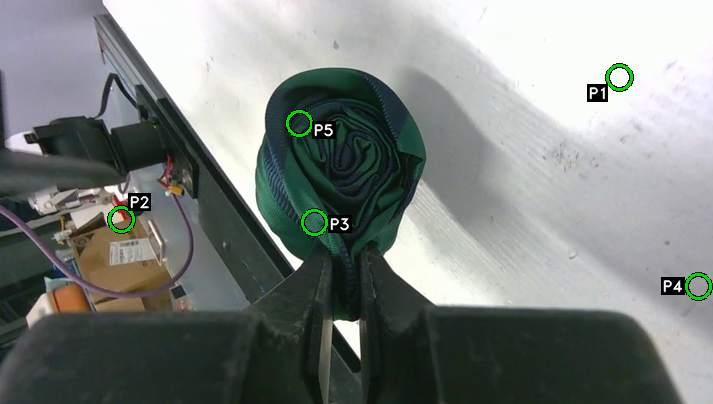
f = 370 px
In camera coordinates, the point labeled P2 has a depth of 112.1 cm.
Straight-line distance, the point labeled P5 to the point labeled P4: 15.0 cm.
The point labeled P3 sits 12.6 cm from the camera.
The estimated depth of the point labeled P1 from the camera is 12.2 cm.
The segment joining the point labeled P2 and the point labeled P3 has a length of 122.0 cm.
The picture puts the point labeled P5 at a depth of 14.0 cm.
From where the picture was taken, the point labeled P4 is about 12.5 cm away.
